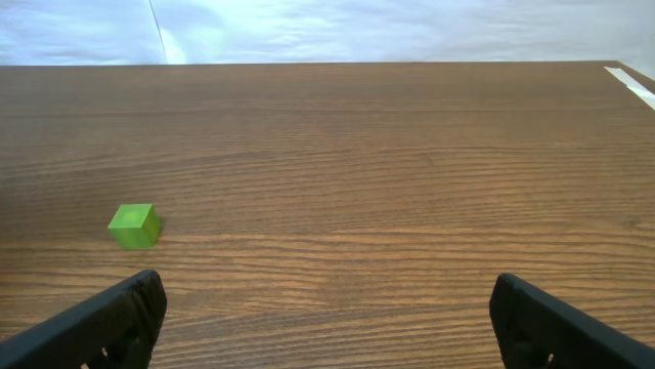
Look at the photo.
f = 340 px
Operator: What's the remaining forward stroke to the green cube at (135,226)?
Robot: About 14.4 cm.
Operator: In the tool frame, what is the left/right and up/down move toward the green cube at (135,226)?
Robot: Move 15.5 cm to the left and 7.9 cm down.
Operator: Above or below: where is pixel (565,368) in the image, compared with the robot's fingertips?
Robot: Pixel (565,368) appears below the robot's fingertips in the image.
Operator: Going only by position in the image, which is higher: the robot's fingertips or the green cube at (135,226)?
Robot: The green cube at (135,226) is higher in the image.
